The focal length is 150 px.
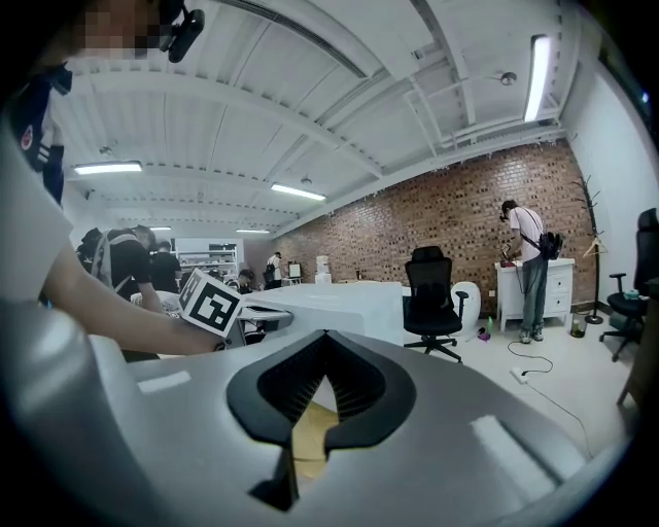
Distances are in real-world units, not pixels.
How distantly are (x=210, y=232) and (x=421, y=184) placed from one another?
5670 millimetres

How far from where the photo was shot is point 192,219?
3767 mm

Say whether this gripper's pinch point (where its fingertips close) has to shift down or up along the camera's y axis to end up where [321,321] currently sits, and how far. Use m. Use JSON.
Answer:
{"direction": "down", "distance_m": 0.061}

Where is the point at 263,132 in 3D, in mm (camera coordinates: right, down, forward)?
(-946, -1787, 1744)

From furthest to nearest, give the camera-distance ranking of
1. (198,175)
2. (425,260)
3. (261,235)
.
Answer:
(261,235) → (198,175) → (425,260)

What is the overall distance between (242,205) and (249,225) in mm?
927

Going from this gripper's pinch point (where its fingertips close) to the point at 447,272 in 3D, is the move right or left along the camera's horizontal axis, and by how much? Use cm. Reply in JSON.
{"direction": "right", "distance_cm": 126.9}

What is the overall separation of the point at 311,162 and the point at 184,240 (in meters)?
4.405

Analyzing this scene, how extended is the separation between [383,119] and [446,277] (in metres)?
2.217

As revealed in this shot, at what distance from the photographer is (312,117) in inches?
63.95

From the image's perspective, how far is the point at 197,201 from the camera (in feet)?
10.398

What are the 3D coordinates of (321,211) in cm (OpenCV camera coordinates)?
(-23.2, -131.9, 424.6)

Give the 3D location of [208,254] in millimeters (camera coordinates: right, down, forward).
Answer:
(-3723, -117, 4069)

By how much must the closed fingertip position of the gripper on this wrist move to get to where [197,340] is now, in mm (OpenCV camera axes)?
(-186, 66, 63)

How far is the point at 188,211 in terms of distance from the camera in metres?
3.311

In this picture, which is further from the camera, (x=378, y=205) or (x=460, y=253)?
(x=378, y=205)

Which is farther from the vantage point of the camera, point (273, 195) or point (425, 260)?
point (273, 195)

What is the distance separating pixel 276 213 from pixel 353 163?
2706mm

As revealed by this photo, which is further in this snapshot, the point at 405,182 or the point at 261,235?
the point at 261,235

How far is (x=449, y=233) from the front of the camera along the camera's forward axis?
211.3 centimetres

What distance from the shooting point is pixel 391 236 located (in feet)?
9.391

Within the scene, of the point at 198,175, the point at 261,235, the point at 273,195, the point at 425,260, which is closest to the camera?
the point at 425,260

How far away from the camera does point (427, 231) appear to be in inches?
93.21

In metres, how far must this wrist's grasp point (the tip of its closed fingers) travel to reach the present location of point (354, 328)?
0.153

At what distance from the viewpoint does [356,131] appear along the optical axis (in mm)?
1928

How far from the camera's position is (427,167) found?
222.7 cm

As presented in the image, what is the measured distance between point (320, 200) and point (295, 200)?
69.3 cm
